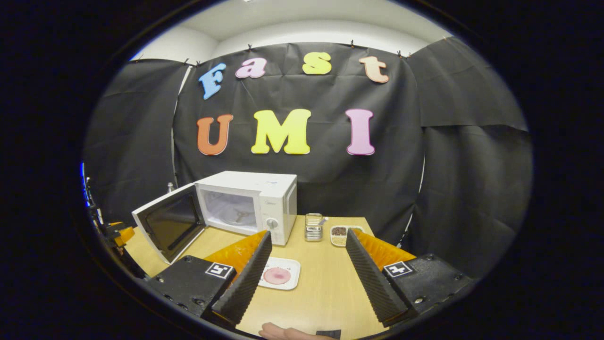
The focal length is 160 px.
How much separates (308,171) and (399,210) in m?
0.679

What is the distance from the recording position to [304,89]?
786 mm

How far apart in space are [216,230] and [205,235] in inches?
2.90

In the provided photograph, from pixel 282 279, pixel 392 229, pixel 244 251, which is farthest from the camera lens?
pixel 392 229

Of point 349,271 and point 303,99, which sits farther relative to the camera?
point 303,99

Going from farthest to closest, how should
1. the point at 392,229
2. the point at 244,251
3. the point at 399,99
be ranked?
1. the point at 392,229
2. the point at 399,99
3. the point at 244,251

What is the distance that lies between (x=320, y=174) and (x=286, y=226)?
1.352ft

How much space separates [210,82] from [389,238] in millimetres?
1858

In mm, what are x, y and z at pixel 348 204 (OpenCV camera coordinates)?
(275, 216, 869)

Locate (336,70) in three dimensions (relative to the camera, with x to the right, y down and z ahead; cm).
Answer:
(21.3, -74.6, 73.9)

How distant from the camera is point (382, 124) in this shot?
758mm

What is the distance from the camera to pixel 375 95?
2.402ft

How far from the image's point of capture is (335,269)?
1.300ft

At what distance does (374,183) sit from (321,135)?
45.1cm

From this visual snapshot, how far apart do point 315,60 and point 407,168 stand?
1.006 m

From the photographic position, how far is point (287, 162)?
861 mm

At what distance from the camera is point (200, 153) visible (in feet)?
2.791

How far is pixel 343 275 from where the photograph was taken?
1.187 ft

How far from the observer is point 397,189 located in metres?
0.816

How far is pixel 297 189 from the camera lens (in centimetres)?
87.8

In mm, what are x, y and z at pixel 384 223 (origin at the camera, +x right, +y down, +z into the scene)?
(552, 388, 867)

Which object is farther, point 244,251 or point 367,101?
point 367,101

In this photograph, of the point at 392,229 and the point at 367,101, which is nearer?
the point at 367,101
